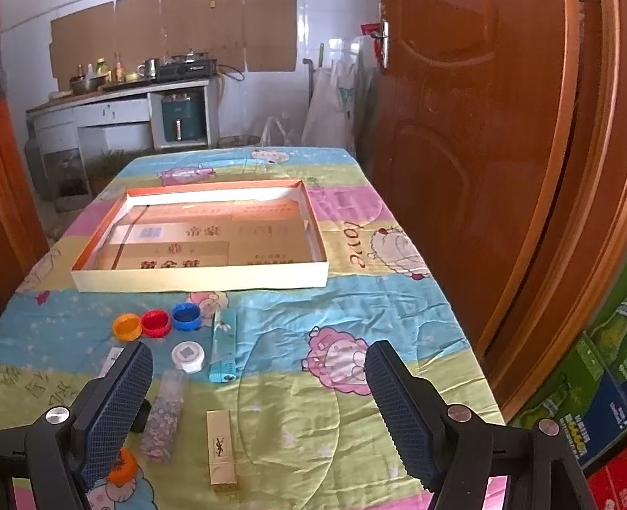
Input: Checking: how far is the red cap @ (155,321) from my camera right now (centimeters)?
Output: 30.5
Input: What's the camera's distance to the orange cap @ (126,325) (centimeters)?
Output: 28.9
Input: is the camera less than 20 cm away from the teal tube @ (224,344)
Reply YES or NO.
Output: NO
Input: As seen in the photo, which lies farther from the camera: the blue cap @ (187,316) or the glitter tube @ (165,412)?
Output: blue cap
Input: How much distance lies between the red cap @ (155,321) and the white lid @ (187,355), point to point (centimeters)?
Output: 6.5
